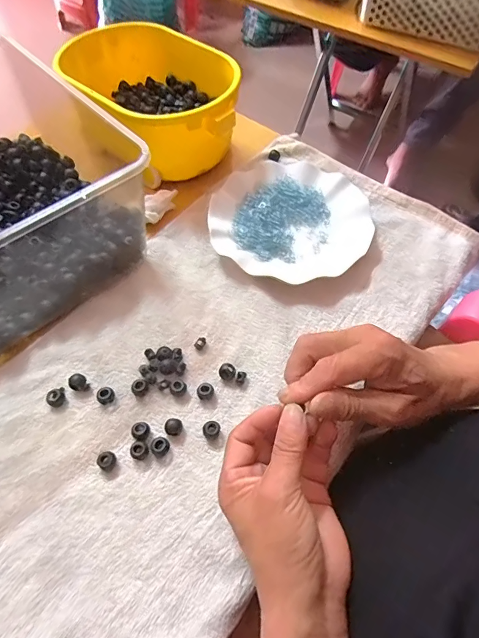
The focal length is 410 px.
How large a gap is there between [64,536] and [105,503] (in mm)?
36

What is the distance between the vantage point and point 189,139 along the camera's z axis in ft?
1.53

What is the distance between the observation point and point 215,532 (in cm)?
31.6

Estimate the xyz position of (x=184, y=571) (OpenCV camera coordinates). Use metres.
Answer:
(-0.041, 0.188, 0.305)

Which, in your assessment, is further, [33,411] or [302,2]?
[302,2]

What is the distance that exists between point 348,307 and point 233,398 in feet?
0.51

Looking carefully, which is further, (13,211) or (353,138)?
(353,138)

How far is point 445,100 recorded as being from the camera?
1208 millimetres

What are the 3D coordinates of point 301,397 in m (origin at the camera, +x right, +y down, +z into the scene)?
(0.044, 0.056, 0.292)

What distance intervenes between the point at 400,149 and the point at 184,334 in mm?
1297

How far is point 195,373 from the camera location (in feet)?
1.28

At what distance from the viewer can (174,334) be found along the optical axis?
0.41m

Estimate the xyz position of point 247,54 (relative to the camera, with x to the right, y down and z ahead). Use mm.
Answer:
(33, -1157, 1784)

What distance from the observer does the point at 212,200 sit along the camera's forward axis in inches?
18.89

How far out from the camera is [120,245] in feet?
1.34

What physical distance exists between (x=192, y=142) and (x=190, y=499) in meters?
0.38

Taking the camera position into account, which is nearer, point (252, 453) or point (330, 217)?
point (252, 453)

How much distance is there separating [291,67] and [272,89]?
0.16m

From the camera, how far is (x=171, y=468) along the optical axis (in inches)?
13.55

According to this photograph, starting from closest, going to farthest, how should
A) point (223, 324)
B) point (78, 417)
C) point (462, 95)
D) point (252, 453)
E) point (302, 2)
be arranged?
point (252, 453), point (78, 417), point (223, 324), point (302, 2), point (462, 95)

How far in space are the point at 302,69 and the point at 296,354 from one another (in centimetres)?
181.0

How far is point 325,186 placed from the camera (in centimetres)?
49.9

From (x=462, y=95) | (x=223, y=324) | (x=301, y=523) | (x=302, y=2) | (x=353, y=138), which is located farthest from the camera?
(x=353, y=138)
